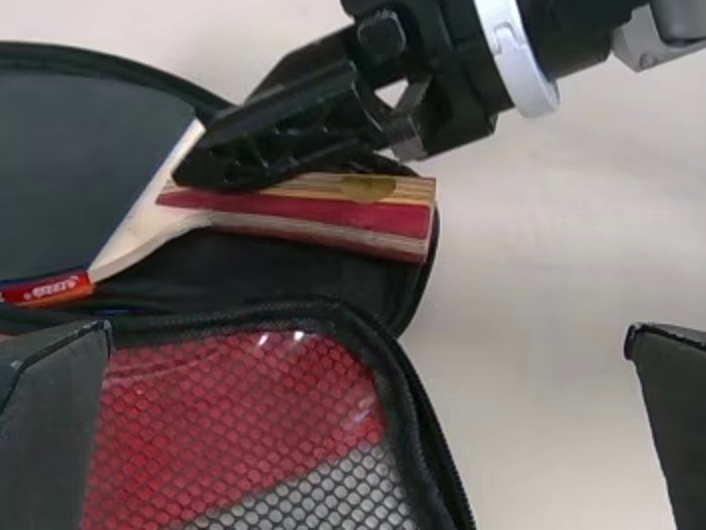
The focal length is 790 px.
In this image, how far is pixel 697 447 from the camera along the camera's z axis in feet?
0.291

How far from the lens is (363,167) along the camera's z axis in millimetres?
299

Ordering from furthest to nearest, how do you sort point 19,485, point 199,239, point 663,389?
1. point 199,239
2. point 663,389
3. point 19,485

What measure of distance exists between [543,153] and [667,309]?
9.2 centimetres

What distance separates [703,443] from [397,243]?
0.187m

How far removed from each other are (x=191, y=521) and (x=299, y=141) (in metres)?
0.122

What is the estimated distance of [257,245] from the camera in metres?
0.282

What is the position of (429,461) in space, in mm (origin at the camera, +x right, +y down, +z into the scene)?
(21, 55, 221)

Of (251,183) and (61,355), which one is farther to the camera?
(251,183)

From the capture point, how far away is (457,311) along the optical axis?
0.265 m

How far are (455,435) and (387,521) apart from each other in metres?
0.035

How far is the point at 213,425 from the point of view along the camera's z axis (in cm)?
22.3

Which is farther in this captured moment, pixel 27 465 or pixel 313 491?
pixel 313 491

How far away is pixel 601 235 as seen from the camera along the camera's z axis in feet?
0.983

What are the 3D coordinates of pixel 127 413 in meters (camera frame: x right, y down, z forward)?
(-0.065, 0.043, 0.224)

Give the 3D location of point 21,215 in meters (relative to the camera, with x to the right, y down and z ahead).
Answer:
(-0.118, -0.018, 0.275)

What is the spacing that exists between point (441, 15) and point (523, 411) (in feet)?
0.386

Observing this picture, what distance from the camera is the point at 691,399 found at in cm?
9.1

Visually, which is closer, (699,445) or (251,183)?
(699,445)

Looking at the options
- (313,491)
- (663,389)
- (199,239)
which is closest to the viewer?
(663,389)

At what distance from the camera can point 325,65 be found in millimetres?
243

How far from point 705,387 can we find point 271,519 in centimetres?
14.1

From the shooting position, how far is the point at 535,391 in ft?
0.797
